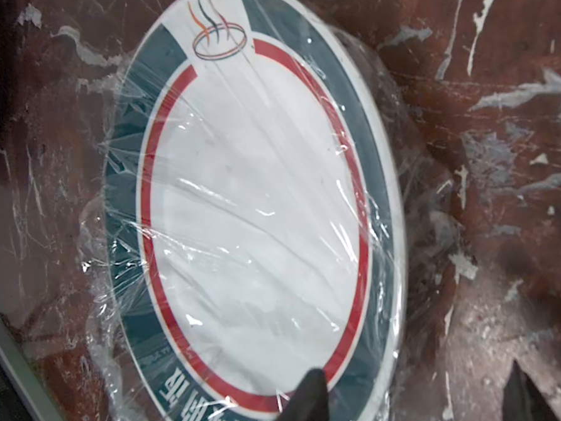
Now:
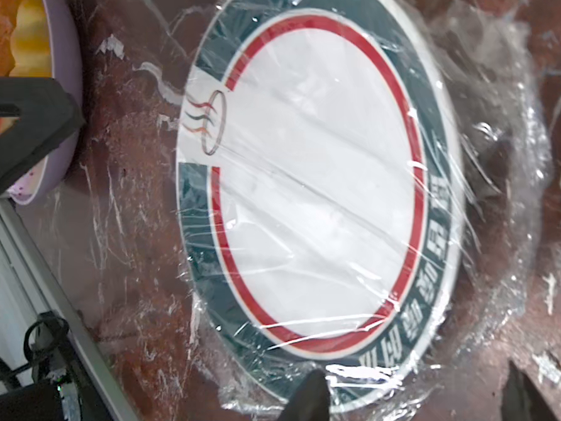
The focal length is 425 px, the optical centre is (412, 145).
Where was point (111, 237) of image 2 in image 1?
[30, 221]
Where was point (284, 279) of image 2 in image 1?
[202, 225]
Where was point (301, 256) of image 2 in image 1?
[219, 197]
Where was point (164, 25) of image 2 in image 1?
out of view
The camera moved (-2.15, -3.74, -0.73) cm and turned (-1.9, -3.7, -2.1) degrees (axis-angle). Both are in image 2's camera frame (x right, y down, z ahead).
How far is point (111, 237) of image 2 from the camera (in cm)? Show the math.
Match in image 1: (30, 221)
Lens distortion: small, but non-square pixels can throw off triangulation
Depth: about 34.1 cm
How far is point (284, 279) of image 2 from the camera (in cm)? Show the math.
Match in image 1: (202, 225)
Lens distortion: small, but non-square pixels can throw off triangulation
Depth: about 21.0 cm
